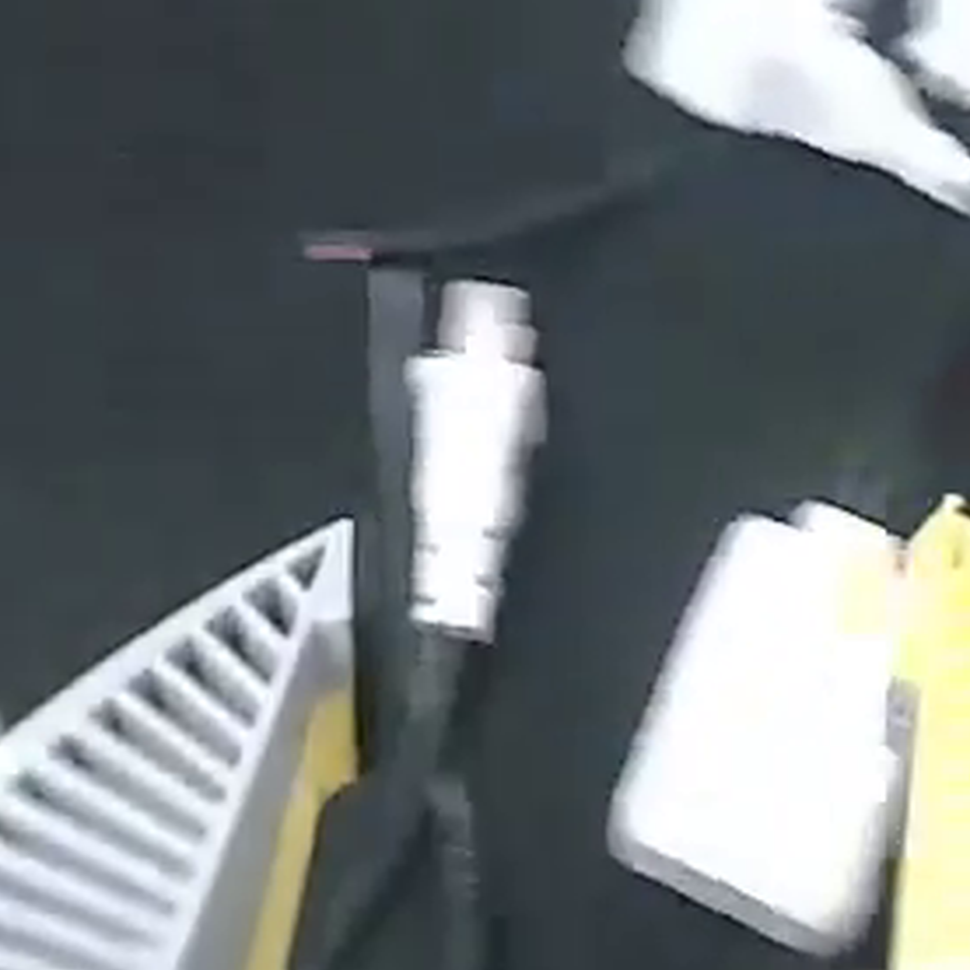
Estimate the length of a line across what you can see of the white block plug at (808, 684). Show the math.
Real size ≈ 5.9 cm
Edges: (720, 913), (872, 522)
Apparent size = √((872 − 720)² + (913 − 522)²) = 420 px
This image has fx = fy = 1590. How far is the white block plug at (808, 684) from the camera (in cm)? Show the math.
Distance from the camera = focal length × real size / apparent size = 1590 × 5.9 / 420 = 22.3 cm
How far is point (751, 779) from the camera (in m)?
0.201
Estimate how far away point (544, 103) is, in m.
0.287
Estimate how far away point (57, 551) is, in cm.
23.9
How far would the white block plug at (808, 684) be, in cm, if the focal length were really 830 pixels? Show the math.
Distance from the camera = focal length × real size / apparent size = 830 × 5.9 / 420 = 11.7 cm
